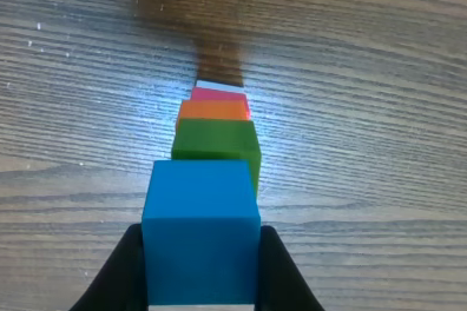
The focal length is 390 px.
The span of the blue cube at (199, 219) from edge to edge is 1.0 inches.
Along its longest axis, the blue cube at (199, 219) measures 1.4 inches.
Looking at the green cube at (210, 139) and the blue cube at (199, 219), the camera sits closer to the blue cube.
